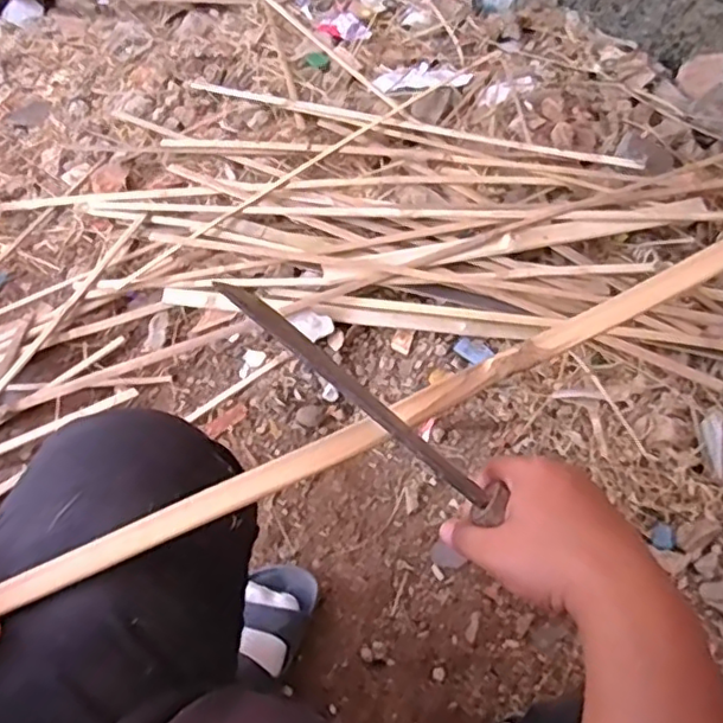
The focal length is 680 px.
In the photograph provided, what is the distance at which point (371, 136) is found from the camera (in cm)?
116.5

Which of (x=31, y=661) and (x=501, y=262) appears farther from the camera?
(x=501, y=262)

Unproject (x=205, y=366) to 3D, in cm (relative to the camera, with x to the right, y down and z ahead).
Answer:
(-22.6, 0.7, 99.7)

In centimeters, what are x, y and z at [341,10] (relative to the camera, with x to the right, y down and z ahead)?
(-4.0, -71.9, 137.8)

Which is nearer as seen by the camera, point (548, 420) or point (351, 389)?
point (351, 389)

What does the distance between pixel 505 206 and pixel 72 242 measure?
0.705m

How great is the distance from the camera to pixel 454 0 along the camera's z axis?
4.632ft

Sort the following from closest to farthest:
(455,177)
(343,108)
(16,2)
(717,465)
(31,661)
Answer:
(31,661)
(717,465)
(455,177)
(343,108)
(16,2)

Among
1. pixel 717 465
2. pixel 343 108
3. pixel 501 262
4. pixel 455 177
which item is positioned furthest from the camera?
pixel 343 108

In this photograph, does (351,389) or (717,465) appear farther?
(717,465)

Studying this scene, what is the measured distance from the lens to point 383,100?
48.94 inches

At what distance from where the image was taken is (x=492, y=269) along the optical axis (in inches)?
39.21

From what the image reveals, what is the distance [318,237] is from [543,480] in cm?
72.5

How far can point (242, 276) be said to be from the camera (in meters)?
1.048

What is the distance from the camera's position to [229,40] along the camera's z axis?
1367 mm

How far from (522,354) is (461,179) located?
70.2cm

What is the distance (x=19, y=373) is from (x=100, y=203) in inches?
12.77

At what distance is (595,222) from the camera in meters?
1.031

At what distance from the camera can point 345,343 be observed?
1004mm

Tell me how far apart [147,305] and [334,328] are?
11.26 inches

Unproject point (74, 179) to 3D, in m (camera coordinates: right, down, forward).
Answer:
(-0.502, -0.319, 1.193)

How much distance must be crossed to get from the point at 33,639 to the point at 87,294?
70.6 cm

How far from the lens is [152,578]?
1.418 feet
